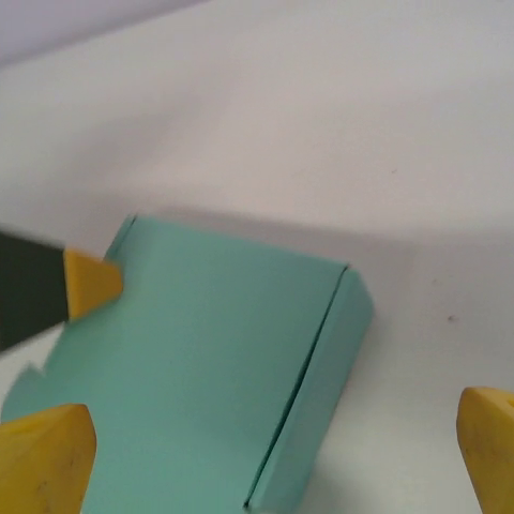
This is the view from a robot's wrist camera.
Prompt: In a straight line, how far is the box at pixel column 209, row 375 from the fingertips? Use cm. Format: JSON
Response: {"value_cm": 8.7}

